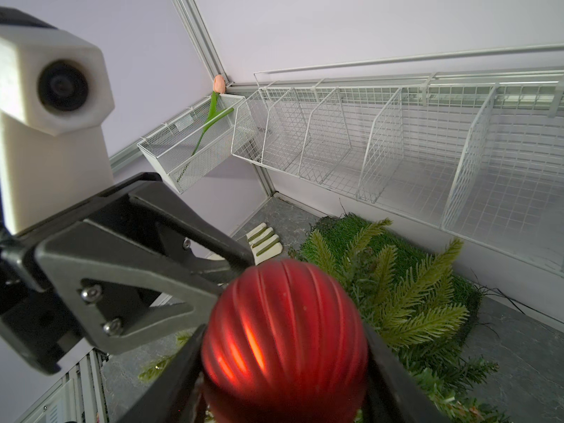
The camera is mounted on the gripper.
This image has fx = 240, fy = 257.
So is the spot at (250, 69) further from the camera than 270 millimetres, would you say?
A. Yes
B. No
A.

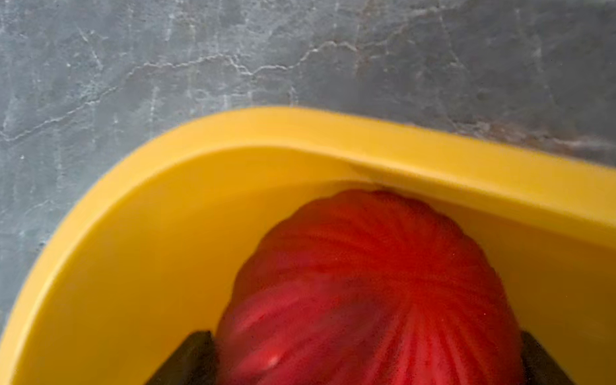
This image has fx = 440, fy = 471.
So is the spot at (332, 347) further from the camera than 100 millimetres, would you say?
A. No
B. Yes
A.

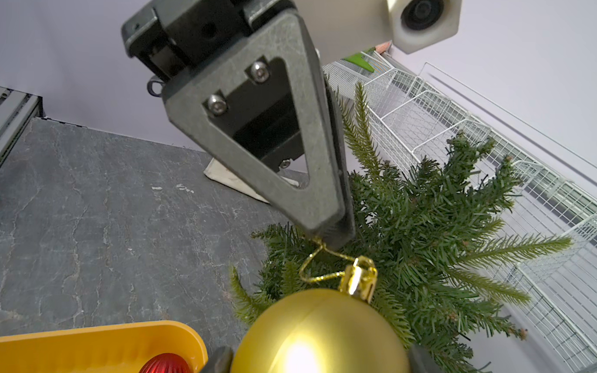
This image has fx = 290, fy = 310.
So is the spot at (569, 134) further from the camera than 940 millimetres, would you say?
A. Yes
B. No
B.

